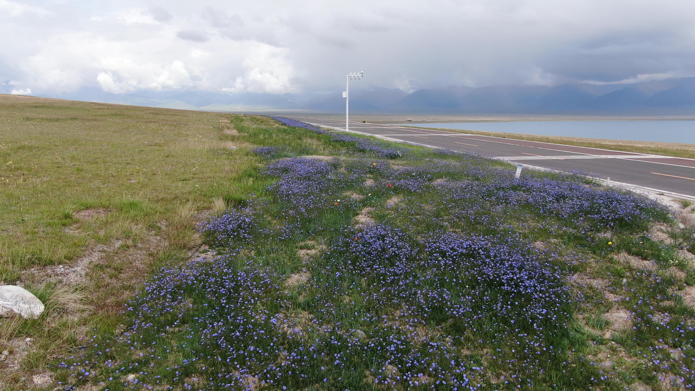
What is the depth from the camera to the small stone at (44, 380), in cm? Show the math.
Edges: (32, 380), (53, 379)
Actual span across the line of sight: about 20.3 cm
Apparent span = sqrt((53 - 32)^2 + (380 - 379)^2) = 21 px
Focal length: about 350 px
Distance from the camera = focal length * actual span / apparent span = 350 * 20.3 / 21 = 338.3 cm
